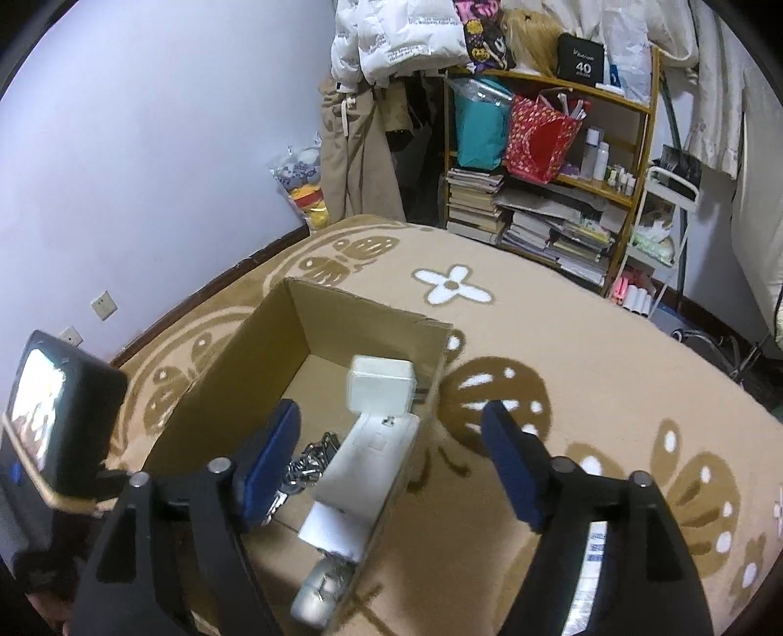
- Can I get the width of the white charger at (379, 388)? Use a full sentence.
- To grasp the white charger at (379, 388), the gripper must open about 0.053 m.
- What distance is the red patterned bag at (538, 137) from the camera at? Use a full sentence.
- The depth of the red patterned bag at (538, 137) is 0.648 m.
- Pick the farther one: the teal bag at (480, 127) or the white charger at (379, 388). Use a full sentence.
- Depth comparison of the teal bag at (480, 127) and the white charger at (379, 388): the farther is the teal bag.
